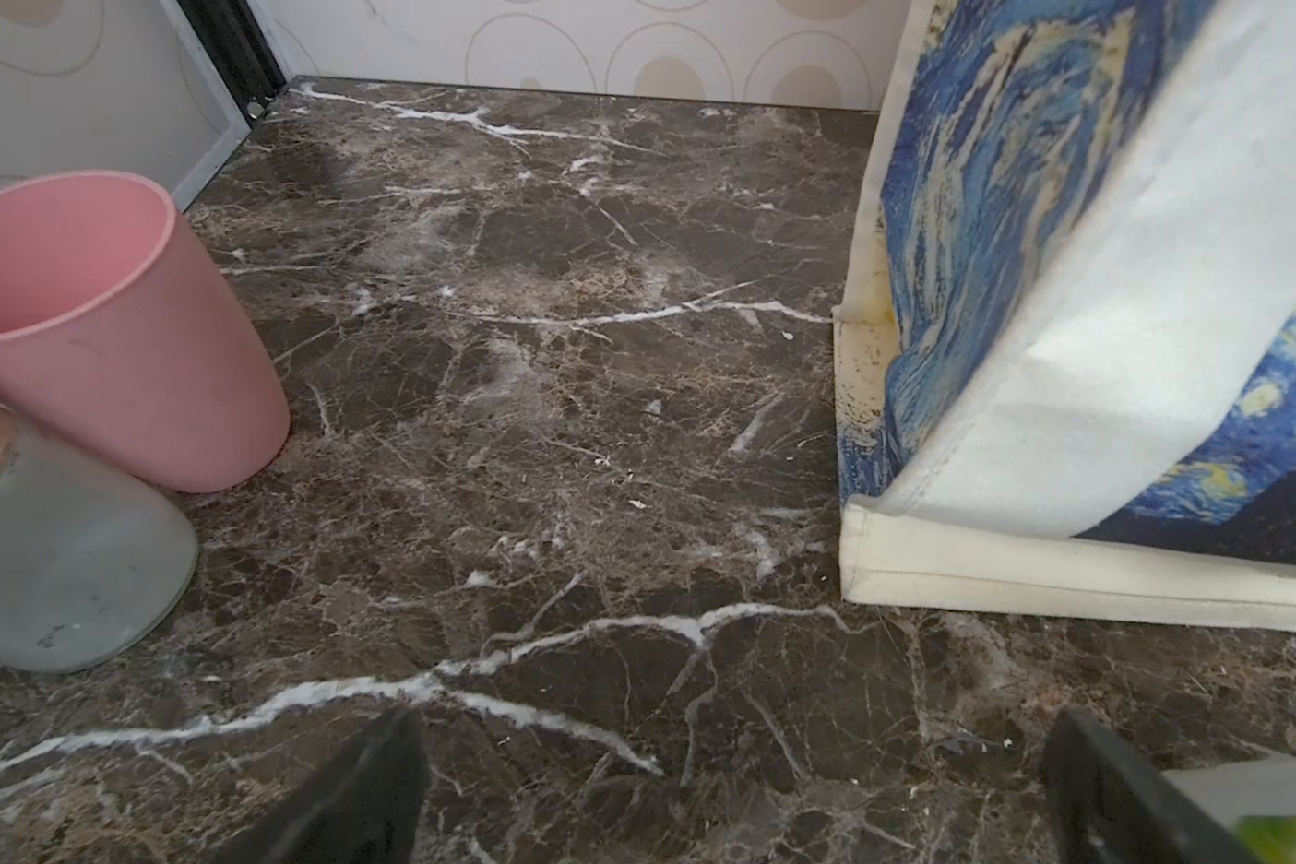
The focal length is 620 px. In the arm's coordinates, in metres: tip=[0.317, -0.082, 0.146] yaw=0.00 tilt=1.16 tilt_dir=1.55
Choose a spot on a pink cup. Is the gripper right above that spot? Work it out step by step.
Pink cup: at (59, 289)
Spot straight below the gripper: (703, 847)
Offset right in the picture: about -0.244 m
Offset up in the picture: about 0.151 m
Picture right, in the arm's axes = (cos(yaw), sin(yaw)) = (cos(0.00), sin(0.00)) = (1.000, 0.000)
Picture up, in the arm's axes = (-sin(yaw), cos(yaw)) = (0.000, 1.000)
Move = offset right * picture right + offset up * picture up = -0.244 * (1.000, 0.000) + 0.151 * (0.000, 1.000) = (-0.244, 0.151) m
Goal = tip + move = (0.317, -0.082) + (-0.244, 0.151) = (0.073, 0.069) m
Distance to move = sqrt((-0.244)^2 + 0.151^2) = 0.287 m
Lined up (within 0.02 m)? 0.287 >= 0.02, so no
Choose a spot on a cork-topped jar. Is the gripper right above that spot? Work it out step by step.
Cork-topped jar: at (34, 554)
Spot straight below the gripper: (703, 847)
Offset right in the picture: about -0.212 m
Offset up in the picture: about 0.064 m
Picture right, in the arm's axes = (cos(yaw), sin(yaw)) = (cos(0.00), sin(0.00)) = (1.000, 0.000)
Picture up, in the arm's axes = (-sin(yaw), cos(yaw)) = (0.000, 1.000)
Move = offset right * picture right + offset up * picture up = -0.212 * (1.000, 0.000) + 0.064 * (0.000, 1.000) = (-0.212, 0.064) m
Goal = tip + move = (0.317, -0.082) + (-0.212, 0.064) = (0.105, -0.018) m
Distance to move = sqrt((-0.212)^2 + 0.064^2) = 0.221 m
Lined up (within 0.02 m)? 0.221 >= 0.02, so no
